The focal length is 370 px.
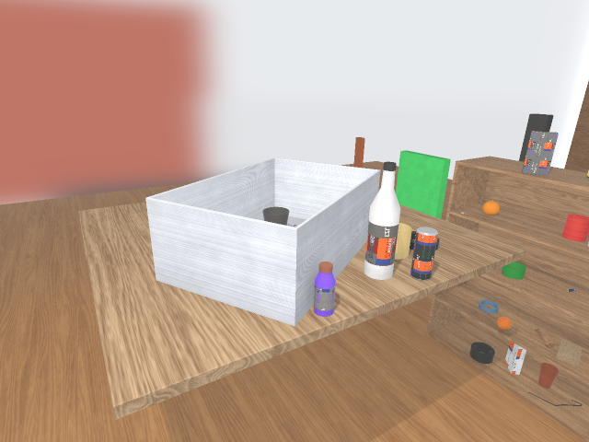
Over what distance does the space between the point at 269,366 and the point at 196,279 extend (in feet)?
3.888

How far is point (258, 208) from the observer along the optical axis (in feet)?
4.325

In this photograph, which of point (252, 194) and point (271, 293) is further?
point (252, 194)

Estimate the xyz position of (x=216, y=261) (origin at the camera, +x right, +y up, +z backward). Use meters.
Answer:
(-0.174, -0.089, -0.822)

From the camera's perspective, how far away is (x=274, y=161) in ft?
4.479

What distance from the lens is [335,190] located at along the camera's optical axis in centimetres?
128.8

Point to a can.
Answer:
(423,253)

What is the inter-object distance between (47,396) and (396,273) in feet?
5.554

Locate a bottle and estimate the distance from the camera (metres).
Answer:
(383, 227), 0.916 metres

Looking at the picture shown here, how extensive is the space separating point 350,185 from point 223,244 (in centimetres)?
60.0

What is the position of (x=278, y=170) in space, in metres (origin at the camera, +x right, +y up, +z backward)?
(-0.060, 0.187, -1.371)

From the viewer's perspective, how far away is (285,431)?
1.532 metres

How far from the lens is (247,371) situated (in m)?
1.847

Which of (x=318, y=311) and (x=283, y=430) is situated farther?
(x=283, y=430)

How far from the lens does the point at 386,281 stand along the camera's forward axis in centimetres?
95.9

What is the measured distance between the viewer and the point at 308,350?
6.569ft

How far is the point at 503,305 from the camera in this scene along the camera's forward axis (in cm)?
197.2

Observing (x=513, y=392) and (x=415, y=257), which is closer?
(x=415, y=257)

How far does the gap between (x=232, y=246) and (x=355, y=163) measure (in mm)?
2095
